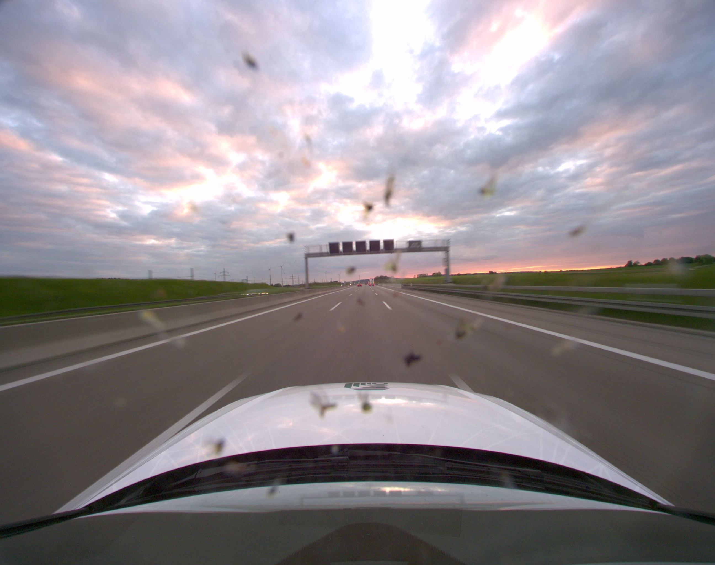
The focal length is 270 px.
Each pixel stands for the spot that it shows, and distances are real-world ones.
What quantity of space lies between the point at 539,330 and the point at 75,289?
42.0 metres

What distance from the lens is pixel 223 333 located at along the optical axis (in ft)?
30.0

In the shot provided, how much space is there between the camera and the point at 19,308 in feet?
72.5

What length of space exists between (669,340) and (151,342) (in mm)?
13875

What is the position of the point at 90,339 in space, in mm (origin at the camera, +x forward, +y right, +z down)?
(6778, -6896, 1453)

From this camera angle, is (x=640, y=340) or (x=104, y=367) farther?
(x=640, y=340)

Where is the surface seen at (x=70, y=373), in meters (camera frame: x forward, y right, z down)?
(5.11, -5.58, 1.75)

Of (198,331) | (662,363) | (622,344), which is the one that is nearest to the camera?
(662,363)

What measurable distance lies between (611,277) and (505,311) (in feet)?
17.7

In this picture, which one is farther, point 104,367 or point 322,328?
point 322,328

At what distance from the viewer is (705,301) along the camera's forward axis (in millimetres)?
8520

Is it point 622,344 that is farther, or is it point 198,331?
point 198,331

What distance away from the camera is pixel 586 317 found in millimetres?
10571

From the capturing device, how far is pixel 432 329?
9.08 meters

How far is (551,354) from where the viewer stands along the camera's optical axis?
5.58 m

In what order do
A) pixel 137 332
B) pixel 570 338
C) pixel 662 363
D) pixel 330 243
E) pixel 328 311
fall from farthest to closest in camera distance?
pixel 330 243 → pixel 328 311 → pixel 137 332 → pixel 570 338 → pixel 662 363

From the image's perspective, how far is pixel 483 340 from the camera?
715 cm

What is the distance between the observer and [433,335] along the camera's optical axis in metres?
8.03

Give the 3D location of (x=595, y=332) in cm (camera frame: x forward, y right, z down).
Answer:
(779, 678, 149)

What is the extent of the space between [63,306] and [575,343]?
3814 cm

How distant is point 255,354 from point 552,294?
16.2 meters

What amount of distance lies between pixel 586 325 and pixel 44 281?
145ft

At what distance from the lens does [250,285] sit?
240ft
